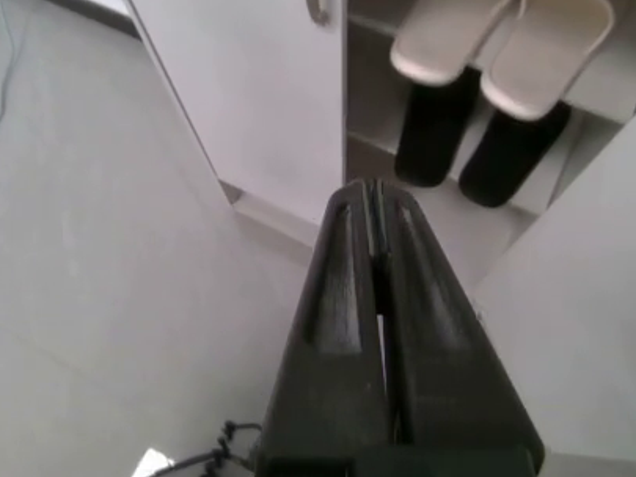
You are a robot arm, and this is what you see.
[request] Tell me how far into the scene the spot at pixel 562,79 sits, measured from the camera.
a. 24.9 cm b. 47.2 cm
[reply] b
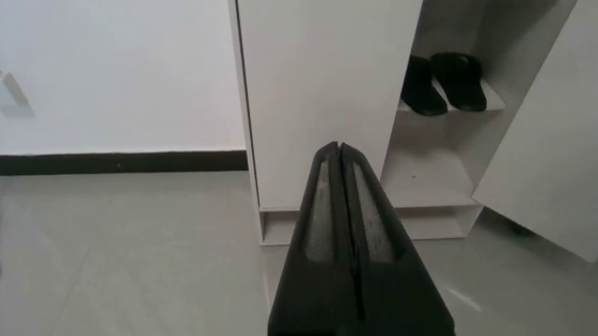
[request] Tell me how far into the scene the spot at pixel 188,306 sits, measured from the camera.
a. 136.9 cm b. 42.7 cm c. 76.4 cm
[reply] c
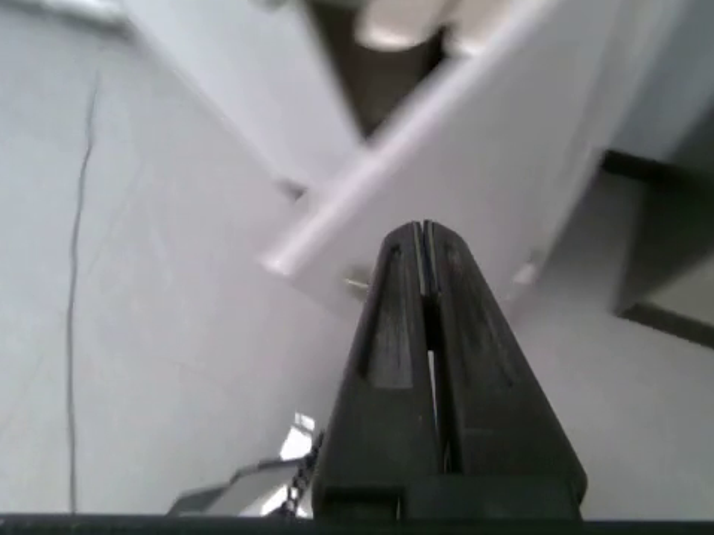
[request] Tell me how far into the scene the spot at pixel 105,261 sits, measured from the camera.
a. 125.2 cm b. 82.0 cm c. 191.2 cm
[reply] a
